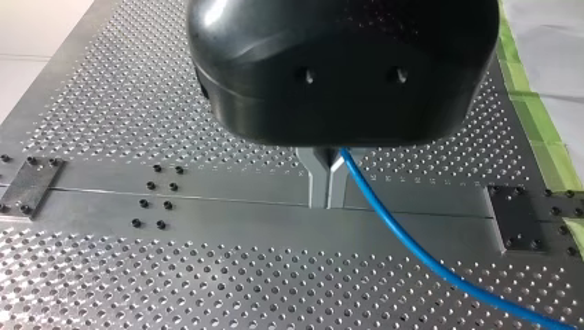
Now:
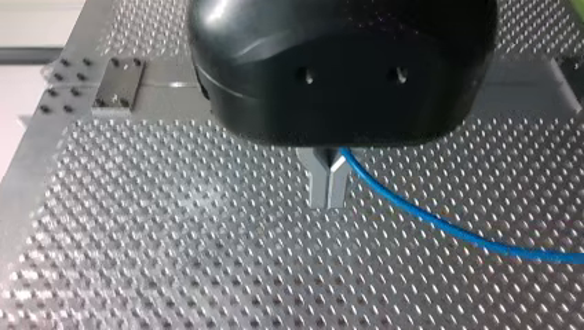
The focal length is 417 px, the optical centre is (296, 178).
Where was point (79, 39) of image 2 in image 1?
[8, 130]
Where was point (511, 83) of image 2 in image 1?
[436, 213]
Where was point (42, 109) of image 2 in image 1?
out of view
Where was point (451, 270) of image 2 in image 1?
out of view
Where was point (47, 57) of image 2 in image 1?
out of view
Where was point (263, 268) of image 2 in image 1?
out of view
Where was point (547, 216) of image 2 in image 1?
out of view
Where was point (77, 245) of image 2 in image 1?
out of view
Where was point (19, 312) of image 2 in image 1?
out of view
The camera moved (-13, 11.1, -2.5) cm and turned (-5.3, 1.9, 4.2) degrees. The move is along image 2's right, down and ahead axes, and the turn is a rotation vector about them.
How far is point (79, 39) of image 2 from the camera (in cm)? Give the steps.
In image 1: (8, 130)
Lens distortion: small
Without the rotation = (8, 130) rotated by (5.3, -1.9, -4.2) degrees = (-21, 111)
Shift in x = -21 - 79 = -100 px
Pixels from centre = -21 - 296 = -317 px
Depth = (focal length * move right - pixels from centre * move ahead) / shift = (417 * (-13) - (-317) * (-2.5)) / (-100) = (-5421 - 792.5) / (-100) = -6213.5 / (-100) = 62.1 cm
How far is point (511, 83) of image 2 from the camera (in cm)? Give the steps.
In image 1: (436, 213)
Lens distortion: small
Without the rotation = (436, 213) rotated by (5.3, -1.9, -4.2) degrees = (421, 165)
Shift in x = 421 - 511 = -90 px
Pixels from centre = 421 - 296 = 125 px
Depth = (focal length * move right - pixels from centre * move ahead) / shift = (417 * (-13) - 125 * (-2.5)) / (-90) = (-5421 - (-312.5)) / (-90) = -5108.5 / (-90) = 56.8 cm
